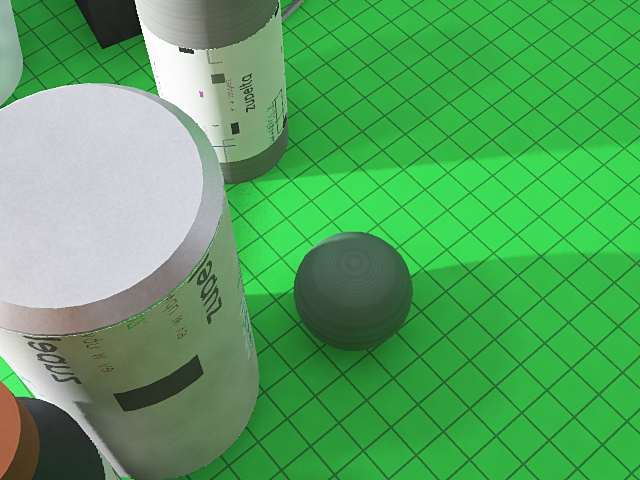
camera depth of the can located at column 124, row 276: 179 mm
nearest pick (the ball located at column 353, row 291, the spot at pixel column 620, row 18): The ball located at column 353, row 291
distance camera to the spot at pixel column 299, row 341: 303 mm
